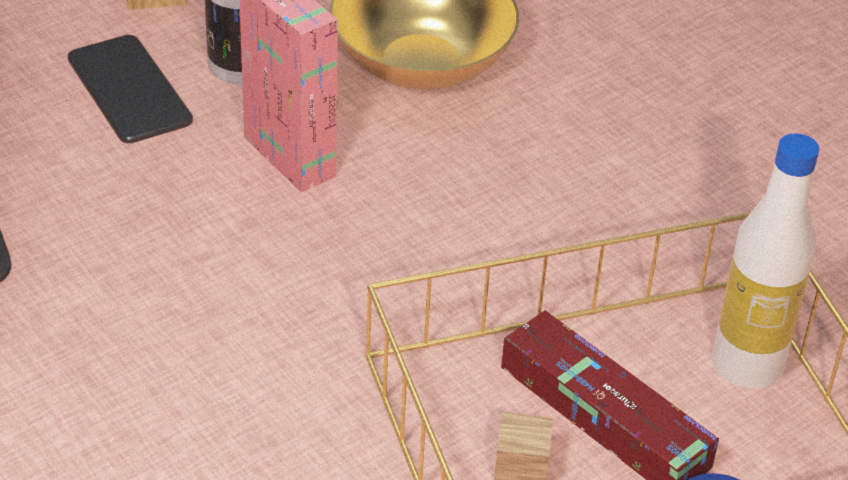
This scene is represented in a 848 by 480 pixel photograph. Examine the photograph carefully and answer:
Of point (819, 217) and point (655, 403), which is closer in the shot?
point (655, 403)

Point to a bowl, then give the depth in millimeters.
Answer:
(425, 38), 1802 millimeters

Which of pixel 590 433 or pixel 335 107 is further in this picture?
pixel 335 107

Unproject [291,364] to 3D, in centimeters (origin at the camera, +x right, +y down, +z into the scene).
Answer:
(-10.7, 10.1, 147.8)

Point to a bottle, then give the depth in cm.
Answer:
(769, 272), 139.4 cm

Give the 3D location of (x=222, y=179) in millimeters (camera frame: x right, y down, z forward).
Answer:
(-181, -54, 1641)

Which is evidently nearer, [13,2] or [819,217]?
[819,217]

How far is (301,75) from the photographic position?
154.2cm

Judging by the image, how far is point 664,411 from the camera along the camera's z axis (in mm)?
1409

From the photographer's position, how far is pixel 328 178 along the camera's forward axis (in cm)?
164.4

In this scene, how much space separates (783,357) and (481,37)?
19.35 inches

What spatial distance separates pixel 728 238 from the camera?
1.61m

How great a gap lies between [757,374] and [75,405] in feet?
1.79

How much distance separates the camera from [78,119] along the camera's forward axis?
169.4cm

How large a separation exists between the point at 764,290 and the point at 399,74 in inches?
17.44

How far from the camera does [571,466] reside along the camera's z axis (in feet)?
4.63

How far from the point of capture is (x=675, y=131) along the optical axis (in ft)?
5.64

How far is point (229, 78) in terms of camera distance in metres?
1.74

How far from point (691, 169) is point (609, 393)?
333 millimetres
